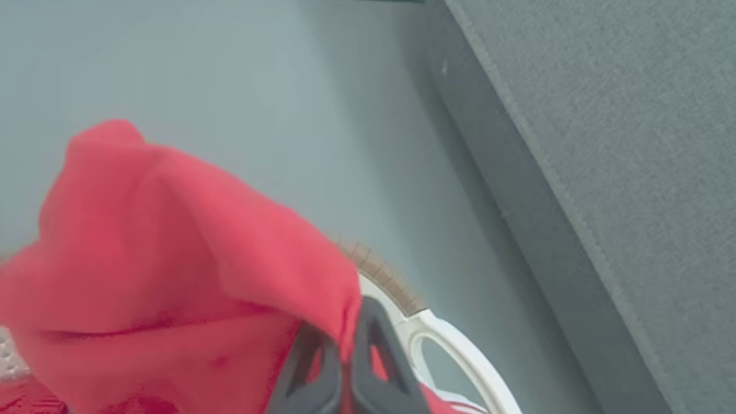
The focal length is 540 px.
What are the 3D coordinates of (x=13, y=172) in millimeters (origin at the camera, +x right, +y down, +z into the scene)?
(-240, -24, 357)

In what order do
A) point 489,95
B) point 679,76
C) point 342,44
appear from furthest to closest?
1. point 342,44
2. point 489,95
3. point 679,76

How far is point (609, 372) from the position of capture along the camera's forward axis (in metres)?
0.36

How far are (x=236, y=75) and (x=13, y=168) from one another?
20.9 centimetres

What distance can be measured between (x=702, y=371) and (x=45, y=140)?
460 mm

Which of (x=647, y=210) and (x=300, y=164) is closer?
(x=647, y=210)

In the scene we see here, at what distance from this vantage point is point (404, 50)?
639 mm

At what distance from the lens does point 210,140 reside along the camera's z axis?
449 millimetres

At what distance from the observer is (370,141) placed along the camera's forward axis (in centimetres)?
53.8

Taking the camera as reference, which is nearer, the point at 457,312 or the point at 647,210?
the point at 647,210

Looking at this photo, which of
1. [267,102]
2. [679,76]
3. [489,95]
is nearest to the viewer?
[679,76]

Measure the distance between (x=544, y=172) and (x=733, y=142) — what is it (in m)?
0.12

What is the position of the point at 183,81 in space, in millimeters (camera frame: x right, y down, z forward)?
(-157, -107, 468)

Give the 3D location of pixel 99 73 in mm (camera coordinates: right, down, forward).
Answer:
(-213, -106, 432)

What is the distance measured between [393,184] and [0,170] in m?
0.32

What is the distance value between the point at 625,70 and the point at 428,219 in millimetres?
223

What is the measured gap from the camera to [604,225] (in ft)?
1.17

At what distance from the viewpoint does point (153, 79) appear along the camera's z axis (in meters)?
0.46

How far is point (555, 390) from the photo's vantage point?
474 millimetres

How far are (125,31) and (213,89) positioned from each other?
8.6cm

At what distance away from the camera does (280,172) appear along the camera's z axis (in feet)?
1.52

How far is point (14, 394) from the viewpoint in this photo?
9.24 inches

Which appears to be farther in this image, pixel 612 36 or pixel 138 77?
pixel 138 77
